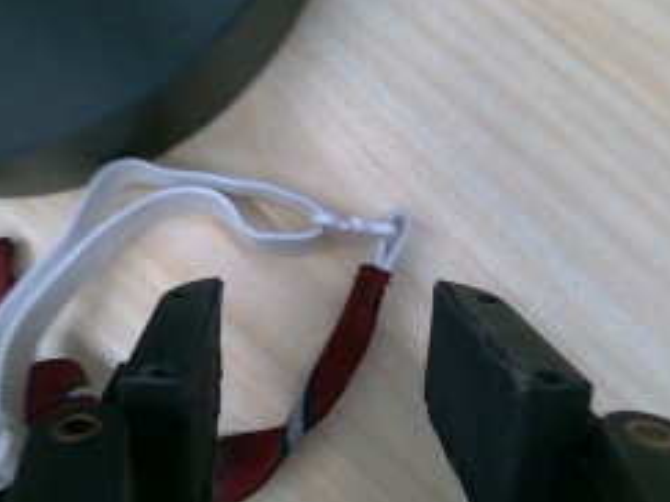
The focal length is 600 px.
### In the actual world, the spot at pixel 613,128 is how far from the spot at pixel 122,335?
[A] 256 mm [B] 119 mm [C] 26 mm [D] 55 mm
[B]

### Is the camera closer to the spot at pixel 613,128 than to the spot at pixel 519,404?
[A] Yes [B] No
[B]

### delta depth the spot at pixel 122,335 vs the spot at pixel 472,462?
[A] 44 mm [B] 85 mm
[A]

